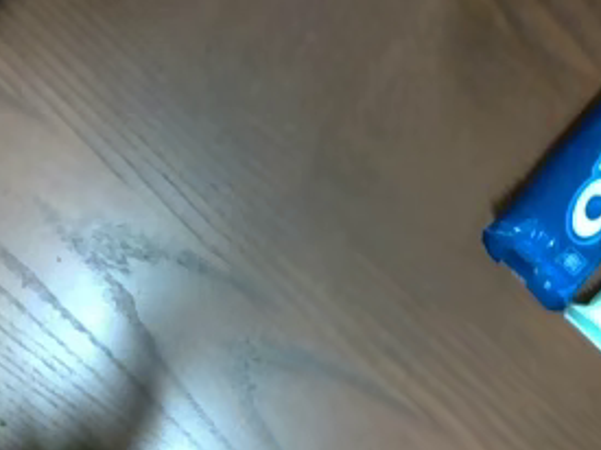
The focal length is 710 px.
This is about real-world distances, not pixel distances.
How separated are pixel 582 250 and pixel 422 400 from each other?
0.375 feet

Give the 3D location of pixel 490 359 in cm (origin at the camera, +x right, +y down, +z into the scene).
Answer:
(10.0, 7.1, 37.3)

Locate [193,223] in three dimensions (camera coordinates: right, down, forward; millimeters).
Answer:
(-55, -1, 367)

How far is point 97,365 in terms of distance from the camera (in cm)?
37.9

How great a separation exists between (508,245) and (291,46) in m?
0.14

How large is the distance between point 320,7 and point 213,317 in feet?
0.55

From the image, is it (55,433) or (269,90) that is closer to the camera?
(269,90)

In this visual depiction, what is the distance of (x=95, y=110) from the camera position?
36.0cm

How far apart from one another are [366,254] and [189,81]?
0.411ft

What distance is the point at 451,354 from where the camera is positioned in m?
0.37

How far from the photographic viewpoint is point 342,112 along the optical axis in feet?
1.17

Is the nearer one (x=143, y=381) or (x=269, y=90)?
(x=269, y=90)

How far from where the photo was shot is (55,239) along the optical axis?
0.37 meters

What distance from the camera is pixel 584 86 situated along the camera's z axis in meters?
0.35

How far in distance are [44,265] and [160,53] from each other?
0.412 feet

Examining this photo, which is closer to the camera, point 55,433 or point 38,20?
point 38,20

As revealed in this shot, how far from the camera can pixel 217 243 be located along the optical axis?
36.8 cm

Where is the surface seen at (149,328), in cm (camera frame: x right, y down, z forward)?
(-8.0, 5.5, 37.5)

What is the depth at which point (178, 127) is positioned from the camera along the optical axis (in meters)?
0.36

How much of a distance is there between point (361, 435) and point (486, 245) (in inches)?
4.82

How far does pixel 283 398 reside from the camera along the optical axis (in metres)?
0.38
